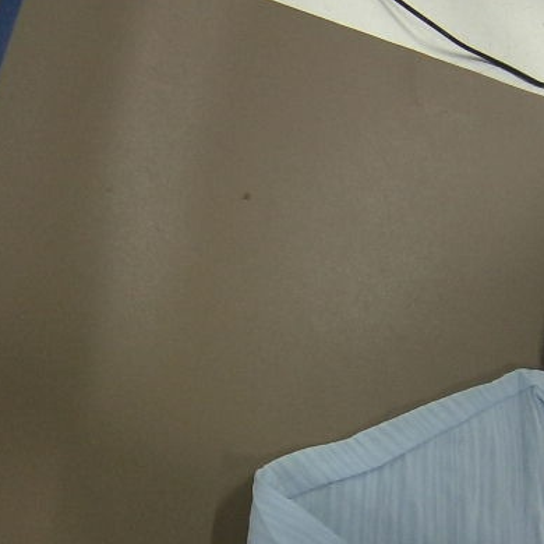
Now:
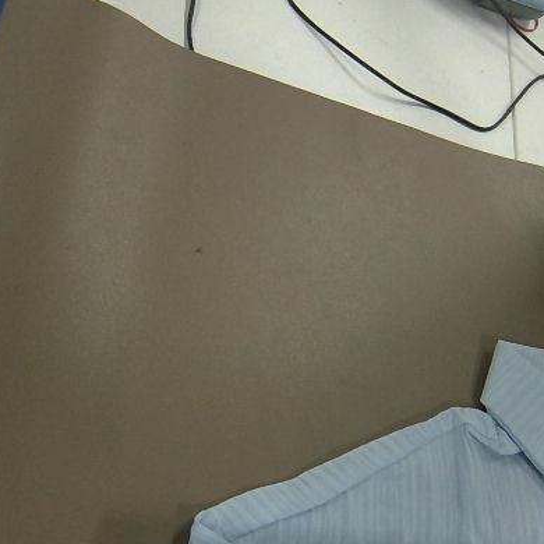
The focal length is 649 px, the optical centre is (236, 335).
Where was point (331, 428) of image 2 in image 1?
[387, 388]
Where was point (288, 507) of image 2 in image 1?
[341, 468]
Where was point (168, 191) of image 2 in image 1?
[214, 134]
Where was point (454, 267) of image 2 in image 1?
[520, 220]
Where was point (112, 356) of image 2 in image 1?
[155, 305]
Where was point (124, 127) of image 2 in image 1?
[169, 66]
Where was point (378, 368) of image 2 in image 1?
[438, 326]
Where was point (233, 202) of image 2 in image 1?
[283, 147]
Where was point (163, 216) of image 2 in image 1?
[210, 160]
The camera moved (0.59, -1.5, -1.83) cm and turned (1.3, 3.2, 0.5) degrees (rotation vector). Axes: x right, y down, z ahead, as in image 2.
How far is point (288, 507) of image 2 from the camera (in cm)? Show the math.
Same point in image 1: (341, 468)
Lens distortion: small
Without the rotation = (341, 468) rotated by (-1.3, -3.2, -0.5) degrees = (306, 482)
Parallax in y = 482 − 507 = -25 px
Pixels from centre = 482 − 335 = 147 px
Depth = (focal length × move down − pixels from centre × move ahead) / parallax = (649 × (-1.5) − 147 × (-1.83)) / (-25) = (-973.5 − (-269.01)) / (-25) = -704.49 / (-25) = 28.2 cm
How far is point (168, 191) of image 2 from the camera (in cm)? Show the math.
Same point in image 1: (214, 134)
Lens distortion: small
Without the rotation = (214, 134) rotated by (-1.3, -3.2, -0.5) degrees = (176, 150)
Parallax in y = 150 − 191 = -41 px
Pixels from centre = 150 − 335 = -185 px
Depth = (focal length × move down − pixels from centre × move ahead) / parallax = (649 × (-1.5) − (-185) × (-1.83)) / (-41) = (-973.5 − 338.55) / (-41) = -1312.05 / (-41) = 32.0 cm
